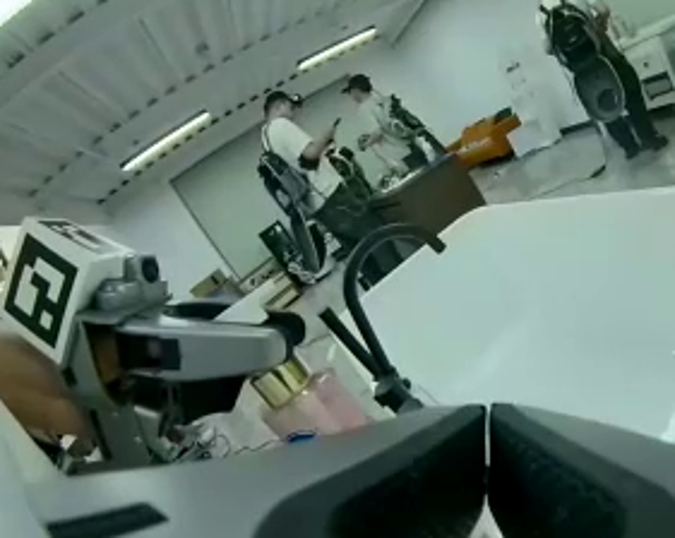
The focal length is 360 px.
### I'd like to know the distance between the point at [243, 85] and the point at [445, 92]. Answer in m. Tell me briefly.
Looks like 3.06m.

### What's the camera depth reading for the point at [335, 226]? Answer in m. Tell me briefly.
Looks like 2.45m.

### Let me know the depth of the point at [445, 92]. Answer in m. Tell me briefly.
Depth: 5.35m.

